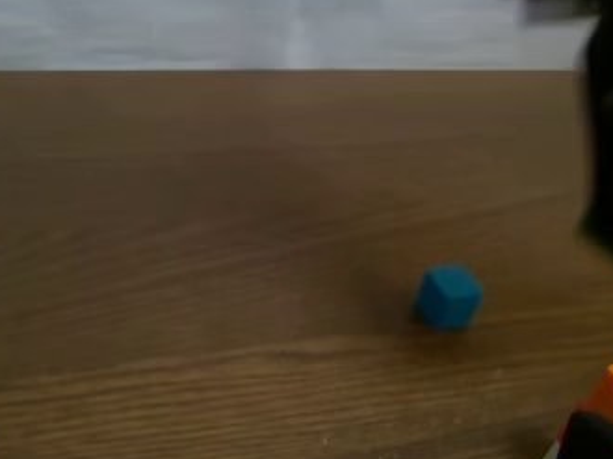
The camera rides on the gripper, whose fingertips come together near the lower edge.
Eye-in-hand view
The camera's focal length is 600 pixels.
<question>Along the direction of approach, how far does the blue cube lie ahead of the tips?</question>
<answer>0.234 m</answer>
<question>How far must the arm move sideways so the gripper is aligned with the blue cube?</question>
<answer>0.094 m right</answer>
